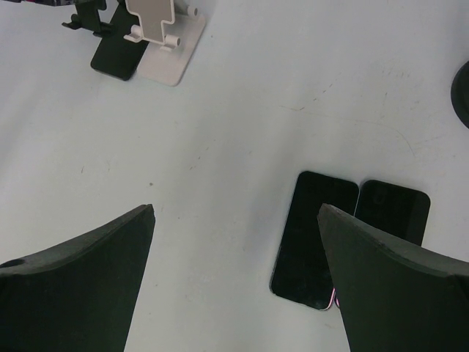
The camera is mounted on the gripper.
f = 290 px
Prompt: How far are you from the black round-based stand near x=458, y=97? Measure from the fingertips. Give it in centimetres.
Response: Looks like 31.7 cm.

